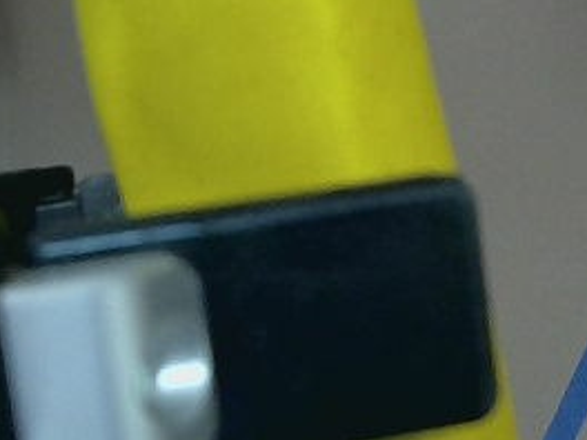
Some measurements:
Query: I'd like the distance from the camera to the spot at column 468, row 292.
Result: Estimated at 8.4 cm.
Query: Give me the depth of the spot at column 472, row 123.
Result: I'd say 36.6 cm.
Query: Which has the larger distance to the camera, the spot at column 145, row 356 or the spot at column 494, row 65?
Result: The spot at column 494, row 65 is farther.
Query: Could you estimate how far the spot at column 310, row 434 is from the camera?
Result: Around 8.2 cm.
